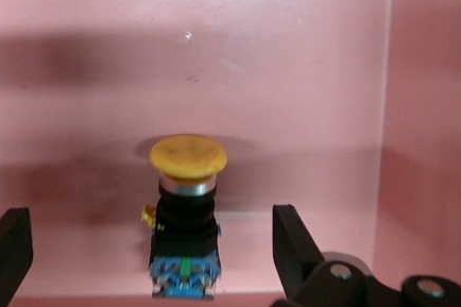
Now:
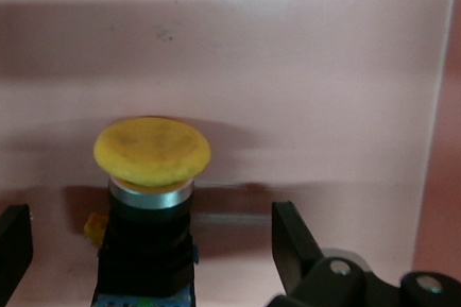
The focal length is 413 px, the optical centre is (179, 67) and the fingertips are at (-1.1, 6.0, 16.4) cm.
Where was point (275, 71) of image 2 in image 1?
[267, 92]
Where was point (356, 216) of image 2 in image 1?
[332, 203]
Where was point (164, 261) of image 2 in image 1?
[198, 233]
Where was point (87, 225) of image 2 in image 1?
[143, 212]
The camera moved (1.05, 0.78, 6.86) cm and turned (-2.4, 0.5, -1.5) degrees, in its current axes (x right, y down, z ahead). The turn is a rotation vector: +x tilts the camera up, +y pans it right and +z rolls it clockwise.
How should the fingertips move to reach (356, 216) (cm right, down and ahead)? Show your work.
In image 1: (332, 203)
Lens distortion: small
With the camera's turn undone = (332, 203) rotated by (2.4, -0.5, 1.5) degrees = (323, 188)
Disparity in x = 323 - 356 = -33 px
Pixels from centre = 323 - 179 = 144 px
Depth = (focal length * move right - pixels from centre * move ahead) / disparity = (413 * 1.05 - 144 * 6.86) / (-33) = (433.65 - 987.84) / (-33) = -554.19 / (-33) = 16.8 cm
Right of the camera = (x - centre x) * depth / focal length = (356 - 179) * 16.8 / 413 = 7.2 cm
Down from the camera = (y - centre y) * depth / focal length = (216 - 67) * 16.8 / 413 = 6.1 cm
Offset = (right, down, depth) - fingertips = (7.2, 6.1, 16.8) - (-1.1, 6.0, 16.4) = (8.3, 0.1, 0.4) cm
Would closing now pinch that exact spot? no
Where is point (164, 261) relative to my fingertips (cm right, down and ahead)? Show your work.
In image 1: (198, 233)
Lens distortion: small
With the camera's turn undone = (198, 233) rotated by (2.4, -0.5, 1.5) degrees = (190, 214)
Disparity in y = 214 - 261 = -47 px
Pixels from centre = 214 - 67 = 147 px
Depth = (focal length * move down - pixels from centre * move ahead) / disparity = (413 * 0.78 - 147 * 6.86) / (-47) = (322.14 - 1008.42) / (-47) = -686.28 / (-47) = 14.6 cm
Right of the camera = (x - centre x) * depth / focal length = (164 - 179) * 14.6 / 413 = -0.5 cm
Down from the camera = (y - centre y) * depth / focal length = (261 - 67) * 14.6 / 413 = 6.9 cm
Offset = (right, down, depth) - fingertips = (-0.5, 6.9, 14.6) - (-1.1, 6.0, 16.4) = (0.6, 0.9, -1.8) cm
Would closing now pinch that exact spot? yes
